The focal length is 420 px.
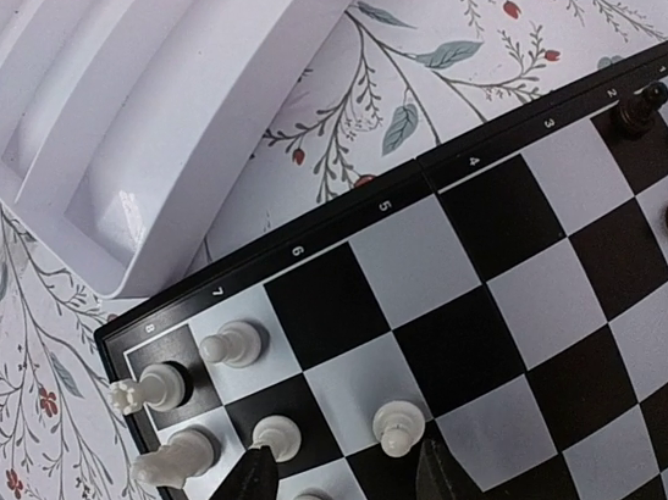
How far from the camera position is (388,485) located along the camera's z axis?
119mm

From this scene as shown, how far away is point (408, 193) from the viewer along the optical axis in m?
0.131

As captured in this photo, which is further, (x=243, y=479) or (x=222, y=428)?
(x=222, y=428)

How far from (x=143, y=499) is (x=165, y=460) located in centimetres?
6.9

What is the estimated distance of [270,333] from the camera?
0.436 ft

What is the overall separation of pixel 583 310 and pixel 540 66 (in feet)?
0.321

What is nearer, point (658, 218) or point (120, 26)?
point (658, 218)

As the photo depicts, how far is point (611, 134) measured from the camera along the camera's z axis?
4.72 inches

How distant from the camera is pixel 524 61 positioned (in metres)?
0.145

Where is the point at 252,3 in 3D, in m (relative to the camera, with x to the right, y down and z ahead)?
(-0.038, -0.115, 0.169)

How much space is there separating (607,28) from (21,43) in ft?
0.975

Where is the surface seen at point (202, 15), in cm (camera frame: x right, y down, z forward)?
(-6.4, -11.4, 17.4)

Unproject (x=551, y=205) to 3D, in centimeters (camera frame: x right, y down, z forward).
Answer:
(7.0, -1.4, 12.1)

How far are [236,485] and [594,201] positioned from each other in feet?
0.431

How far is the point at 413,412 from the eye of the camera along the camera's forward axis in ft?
0.395

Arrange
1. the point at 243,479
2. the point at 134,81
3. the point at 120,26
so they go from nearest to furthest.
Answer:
the point at 243,479
the point at 120,26
the point at 134,81

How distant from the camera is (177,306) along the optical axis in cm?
14.0

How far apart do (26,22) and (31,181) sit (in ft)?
0.546

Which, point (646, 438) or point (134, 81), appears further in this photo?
point (134, 81)

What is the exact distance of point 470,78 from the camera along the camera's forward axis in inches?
5.83

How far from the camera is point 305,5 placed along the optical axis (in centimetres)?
13.1

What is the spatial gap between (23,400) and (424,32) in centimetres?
26.5

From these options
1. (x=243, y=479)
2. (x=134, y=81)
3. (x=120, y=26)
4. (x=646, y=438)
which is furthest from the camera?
(x=134, y=81)
